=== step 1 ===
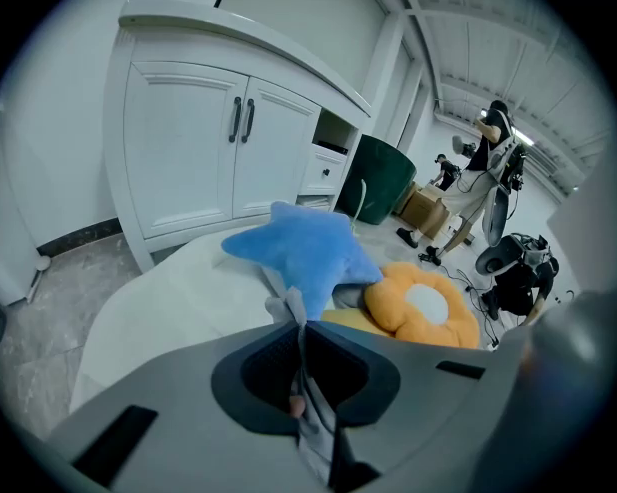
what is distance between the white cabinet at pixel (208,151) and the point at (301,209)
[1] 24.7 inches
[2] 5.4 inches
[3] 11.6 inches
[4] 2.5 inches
3
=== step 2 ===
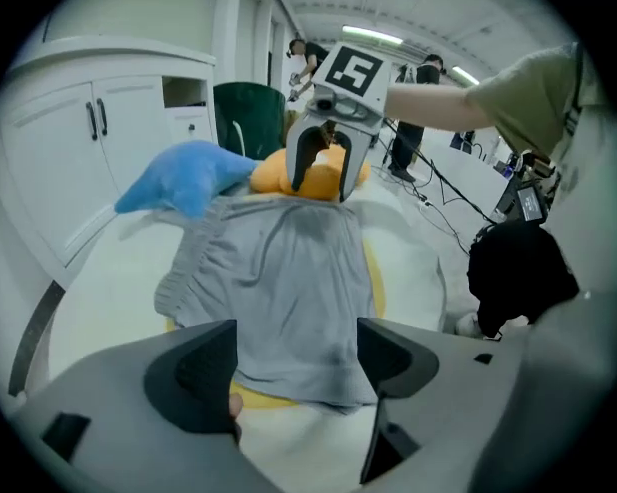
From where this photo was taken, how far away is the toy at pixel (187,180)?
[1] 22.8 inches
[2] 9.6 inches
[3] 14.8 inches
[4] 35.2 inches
2
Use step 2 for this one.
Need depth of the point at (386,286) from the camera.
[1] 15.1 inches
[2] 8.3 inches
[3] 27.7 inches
2
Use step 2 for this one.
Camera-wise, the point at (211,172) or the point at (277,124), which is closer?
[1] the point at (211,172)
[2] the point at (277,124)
1
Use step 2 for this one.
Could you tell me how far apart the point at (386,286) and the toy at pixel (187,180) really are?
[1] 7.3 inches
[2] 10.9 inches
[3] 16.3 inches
3
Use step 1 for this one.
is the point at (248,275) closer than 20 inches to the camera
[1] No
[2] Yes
2
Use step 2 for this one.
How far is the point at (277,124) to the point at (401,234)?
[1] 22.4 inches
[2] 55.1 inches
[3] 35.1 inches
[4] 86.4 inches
2
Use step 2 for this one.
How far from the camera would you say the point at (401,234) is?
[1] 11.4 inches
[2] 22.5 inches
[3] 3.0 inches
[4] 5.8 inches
1
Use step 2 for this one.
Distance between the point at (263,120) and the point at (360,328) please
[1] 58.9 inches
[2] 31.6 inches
1
